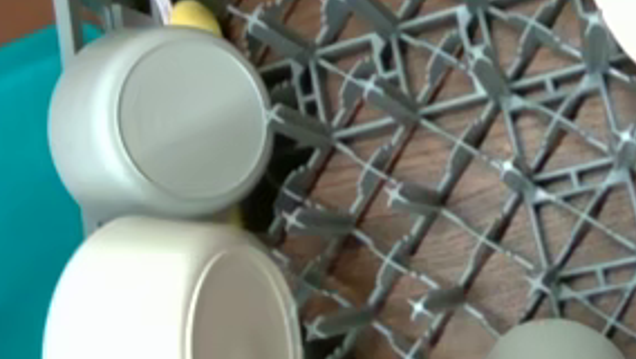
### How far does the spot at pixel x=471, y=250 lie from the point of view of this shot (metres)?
0.402 m

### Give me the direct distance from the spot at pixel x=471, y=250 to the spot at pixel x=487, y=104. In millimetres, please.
81 mm

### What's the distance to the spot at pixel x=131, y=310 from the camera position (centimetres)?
26.6 cm

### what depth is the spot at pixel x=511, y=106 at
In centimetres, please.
39.5 cm

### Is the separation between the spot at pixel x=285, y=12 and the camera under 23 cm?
no

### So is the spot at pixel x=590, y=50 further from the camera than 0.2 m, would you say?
yes

